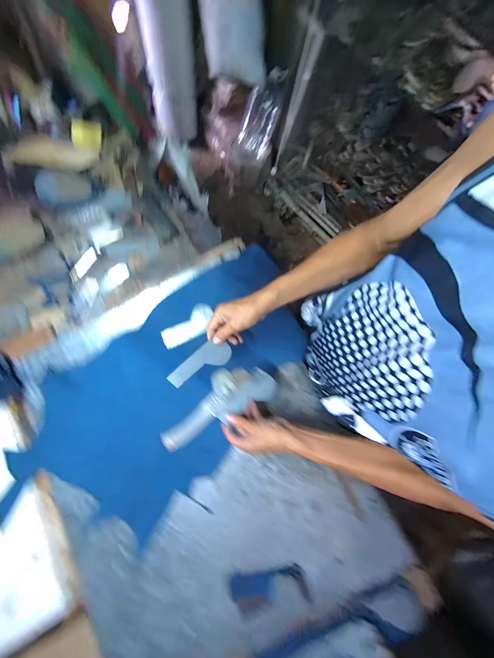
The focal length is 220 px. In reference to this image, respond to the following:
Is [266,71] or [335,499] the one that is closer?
[335,499]

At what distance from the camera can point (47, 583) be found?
0.431 meters

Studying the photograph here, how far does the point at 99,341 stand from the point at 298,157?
1.761 meters

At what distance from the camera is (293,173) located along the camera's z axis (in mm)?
1509

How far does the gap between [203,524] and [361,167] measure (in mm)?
1798

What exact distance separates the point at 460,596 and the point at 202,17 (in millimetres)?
3017

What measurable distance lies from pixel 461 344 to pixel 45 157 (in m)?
1.075

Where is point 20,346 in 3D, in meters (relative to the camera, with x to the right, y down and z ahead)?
(-0.575, 0.044, 0.546)

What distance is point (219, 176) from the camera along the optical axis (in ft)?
4.840

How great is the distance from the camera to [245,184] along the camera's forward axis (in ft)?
4.974

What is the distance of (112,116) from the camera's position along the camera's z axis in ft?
2.264

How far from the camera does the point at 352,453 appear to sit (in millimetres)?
365

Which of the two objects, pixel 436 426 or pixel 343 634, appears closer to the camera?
pixel 436 426

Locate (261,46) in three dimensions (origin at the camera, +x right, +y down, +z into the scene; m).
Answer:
(0.091, -1.784, 1.386)

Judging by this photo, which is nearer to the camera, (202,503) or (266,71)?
(202,503)

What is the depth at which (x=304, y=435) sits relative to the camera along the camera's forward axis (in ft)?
1.291

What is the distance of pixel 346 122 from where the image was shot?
1247 millimetres

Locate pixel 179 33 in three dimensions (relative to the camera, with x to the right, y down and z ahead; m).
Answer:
(-0.381, -1.657, 1.215)

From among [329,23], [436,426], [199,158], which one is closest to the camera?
[436,426]

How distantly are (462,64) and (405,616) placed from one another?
1707 millimetres

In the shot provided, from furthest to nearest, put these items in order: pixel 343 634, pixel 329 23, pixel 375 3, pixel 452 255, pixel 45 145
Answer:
pixel 329 23 > pixel 375 3 > pixel 45 145 > pixel 343 634 > pixel 452 255

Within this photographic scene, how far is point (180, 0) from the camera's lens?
1145 mm

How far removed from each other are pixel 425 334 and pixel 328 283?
21.8 cm
